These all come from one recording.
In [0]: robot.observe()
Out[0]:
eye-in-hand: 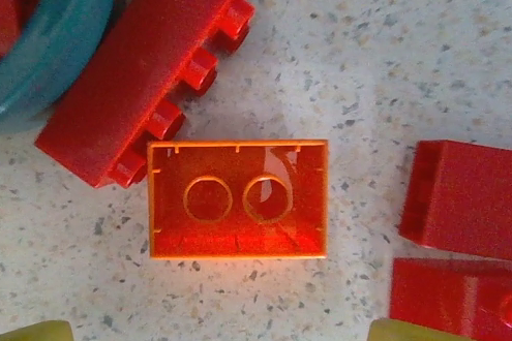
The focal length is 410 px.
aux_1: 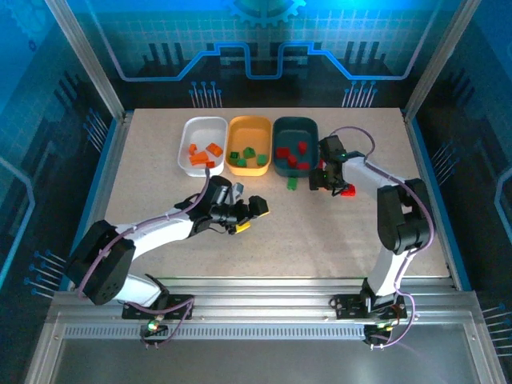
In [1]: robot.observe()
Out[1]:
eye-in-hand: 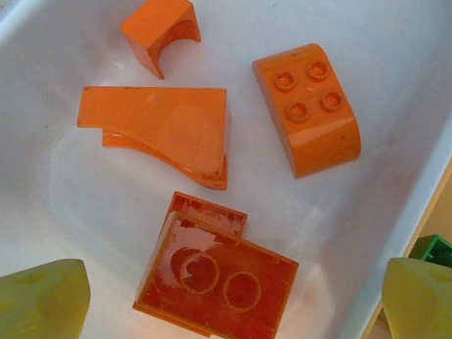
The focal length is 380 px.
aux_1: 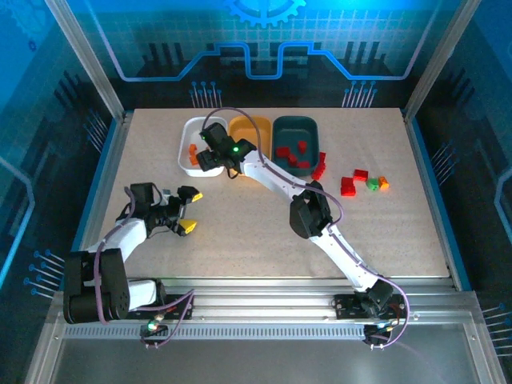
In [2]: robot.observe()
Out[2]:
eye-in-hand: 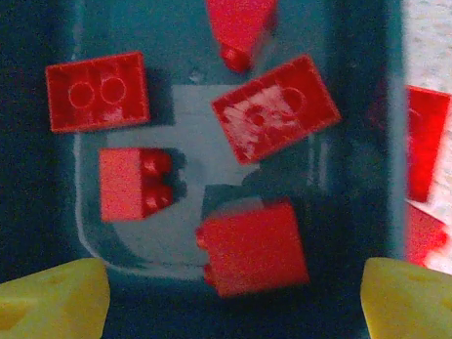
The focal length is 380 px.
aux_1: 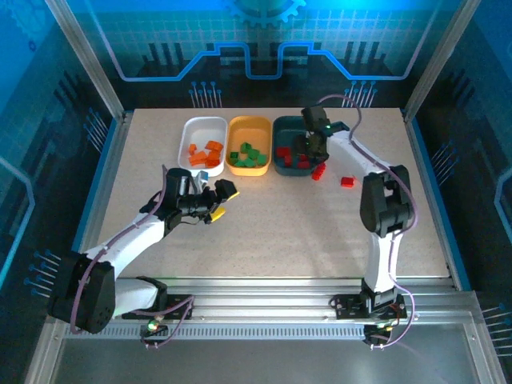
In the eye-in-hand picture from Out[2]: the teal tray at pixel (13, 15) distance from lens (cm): 17.1
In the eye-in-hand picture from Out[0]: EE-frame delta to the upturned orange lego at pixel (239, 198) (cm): 0.6 right, then 2.0 up, then 3.2 forward
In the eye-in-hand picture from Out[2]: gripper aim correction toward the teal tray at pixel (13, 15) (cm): 9.9 left, then 4.5 up
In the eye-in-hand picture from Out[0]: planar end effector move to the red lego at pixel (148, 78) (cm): 1.7 left, then 5.3 up
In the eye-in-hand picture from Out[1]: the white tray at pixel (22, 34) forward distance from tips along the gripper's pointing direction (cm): 8.7
